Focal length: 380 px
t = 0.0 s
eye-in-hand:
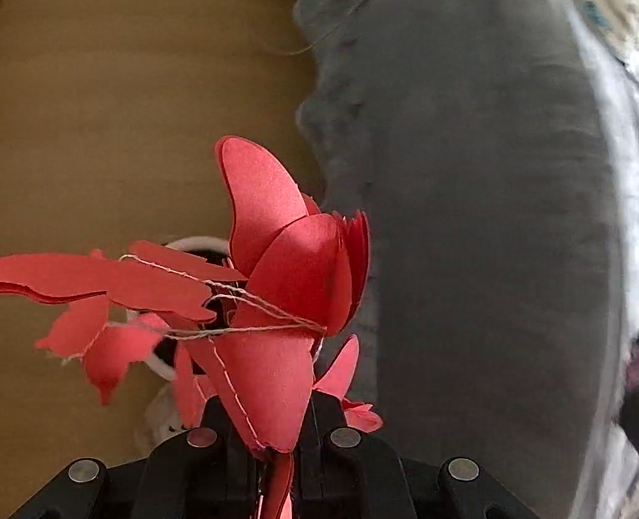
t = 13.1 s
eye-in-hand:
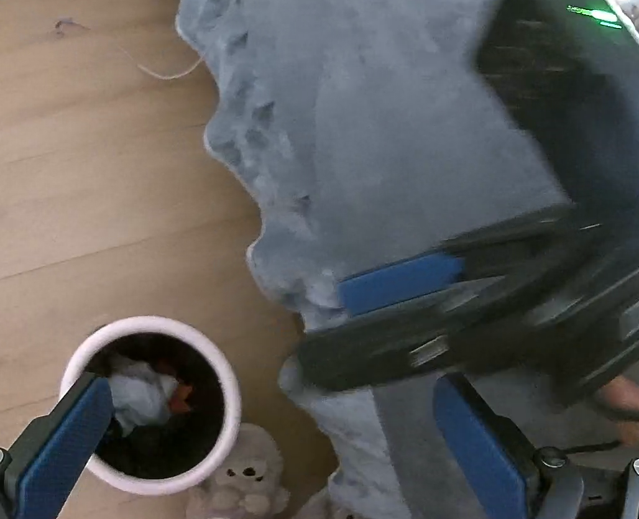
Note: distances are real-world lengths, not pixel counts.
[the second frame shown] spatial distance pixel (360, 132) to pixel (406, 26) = 86 millimeters
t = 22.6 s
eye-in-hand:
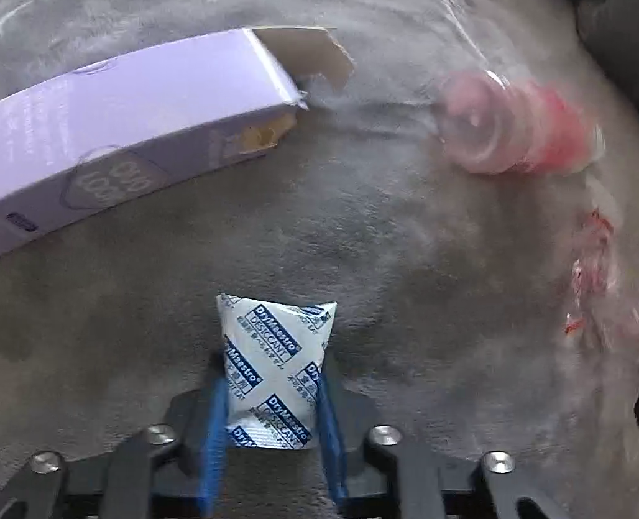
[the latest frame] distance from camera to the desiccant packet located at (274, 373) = 103 millimeters
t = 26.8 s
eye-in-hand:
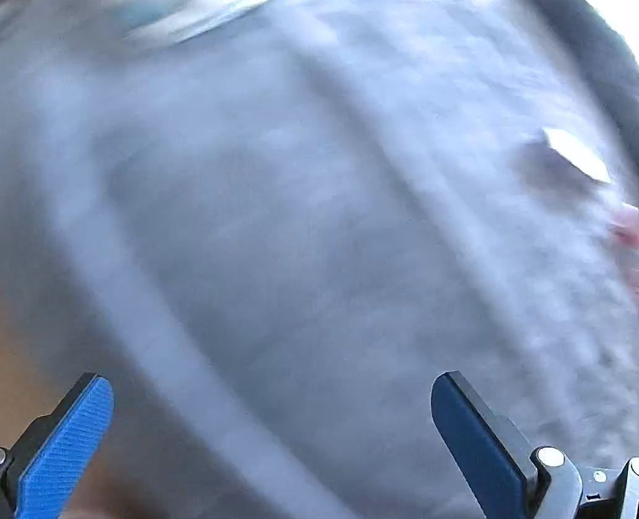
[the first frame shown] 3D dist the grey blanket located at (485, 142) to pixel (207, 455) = 310 millimeters
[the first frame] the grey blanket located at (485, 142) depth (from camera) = 293 millimeters
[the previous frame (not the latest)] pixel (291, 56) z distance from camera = 117 millimeters
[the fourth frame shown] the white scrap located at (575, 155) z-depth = 375 millimeters
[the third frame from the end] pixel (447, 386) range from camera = 102 millimeters
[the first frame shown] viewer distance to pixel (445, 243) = 333 millimeters
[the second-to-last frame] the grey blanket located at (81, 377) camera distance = 94 millimeters
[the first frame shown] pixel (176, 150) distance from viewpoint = 584 millimeters
